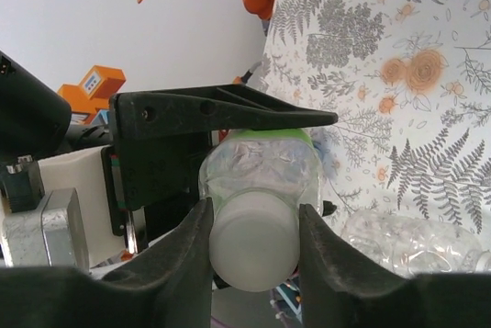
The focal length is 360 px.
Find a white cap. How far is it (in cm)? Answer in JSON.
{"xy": [255, 231], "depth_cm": 12.3}
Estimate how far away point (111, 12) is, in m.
0.61
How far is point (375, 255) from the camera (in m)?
0.42
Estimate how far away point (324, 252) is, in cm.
9.2
